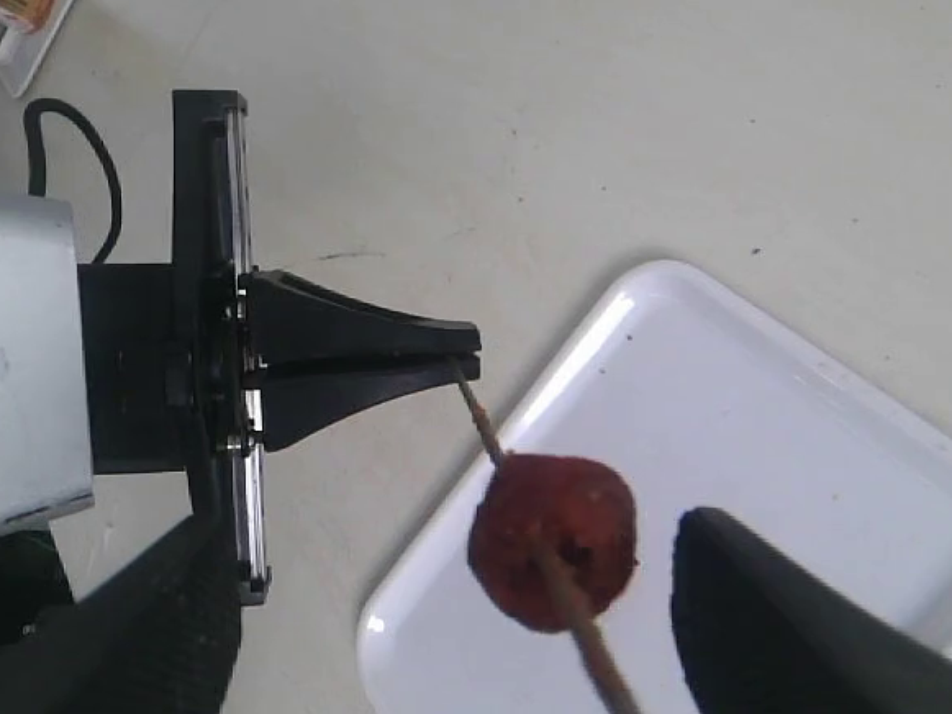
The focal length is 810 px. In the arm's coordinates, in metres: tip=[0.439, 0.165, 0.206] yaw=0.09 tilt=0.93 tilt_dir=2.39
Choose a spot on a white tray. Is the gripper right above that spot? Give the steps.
White tray: pixel (677, 385)
Going straight down, the gripper lands at: (873, 586)
Error right in the picture ~ -0.068 m
Error up in the picture ~ 0.082 m
Picture right, in the arm's axes = (cos(yaw), sin(yaw)) = (cos(0.09), sin(0.09)) = (0.996, 0.090)
Picture up, in the arm's axes = (-sin(yaw), cos(yaw)) = (-0.090, 0.996)
Move = error right * picture right + error up * picture up = -0.068 * (0.996, 0.090) + 0.082 * (-0.090, 0.996) = (-0.075, 0.076) m
Goal = tip + move = (0.439, 0.165) + (-0.075, 0.076) = (0.364, 0.241) m
Distance to move = sqrt((-0.075)**2 + 0.076**2) = 0.107 m
Lined up (within 0.02 m)? 0.107 >= 0.02, so no
